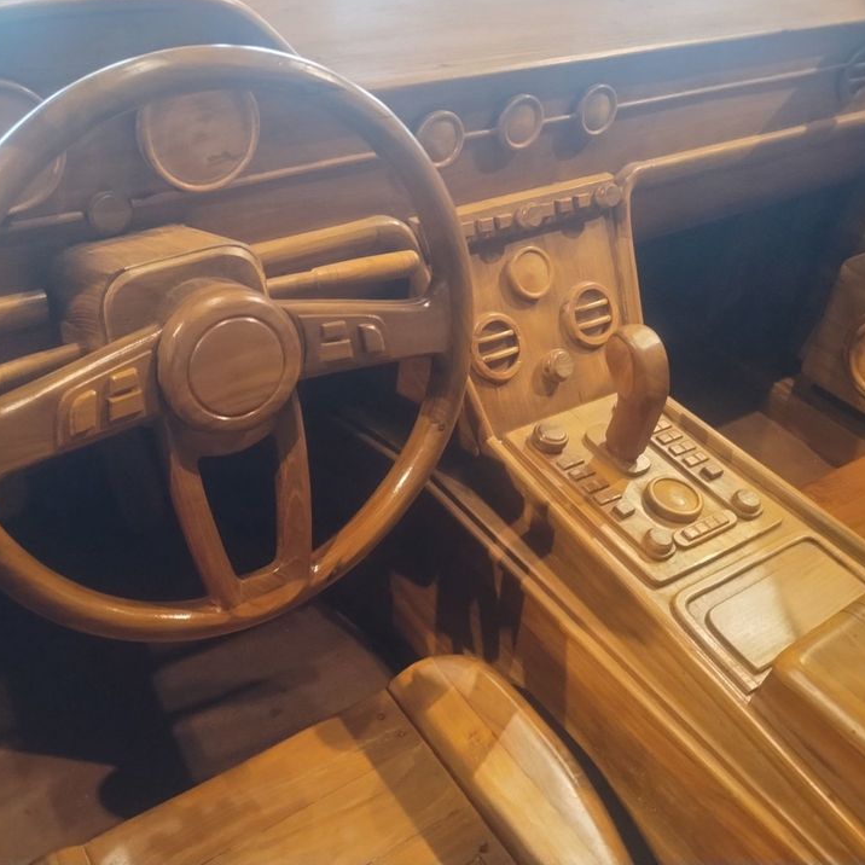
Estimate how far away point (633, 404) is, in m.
0.911
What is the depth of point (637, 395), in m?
0.911
